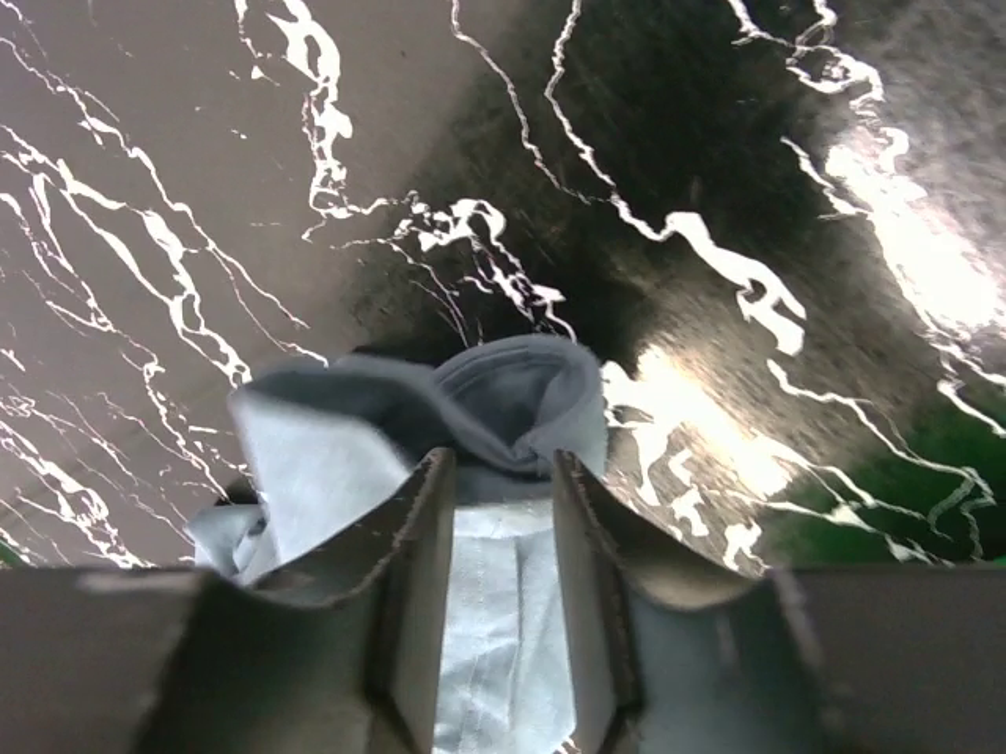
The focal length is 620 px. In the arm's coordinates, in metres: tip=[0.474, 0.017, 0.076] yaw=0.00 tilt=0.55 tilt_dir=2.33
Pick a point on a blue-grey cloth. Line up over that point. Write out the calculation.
Blue-grey cloth: pixel (334, 435)
Going straight down, the gripper lands at: (565, 377)
Error right in the picture ≈ -0.064 m
Error up in the picture ≈ -0.017 m
Picture right, in the arm's axes = (cos(yaw), sin(yaw)) = (cos(0.00), sin(0.00)) = (1.000, 0.000)
Picture up, in the arm's axes = (-sin(yaw), cos(yaw)) = (0.000, 1.000)
Move = error right × picture right + error up × picture up = -0.064 × (1.000, 0.000) + (-0.017) × (0.000, 1.000) = (-0.064, -0.017) m
Goal = tip + move = (0.474, 0.017) + (-0.064, -0.017) = (0.410, 0.000) m
Distance to move = √((-0.064)² + (-0.017)²) = 0.066 m
Already lined up (within 0.02 m)? 0.066 ≥ 0.02, so no
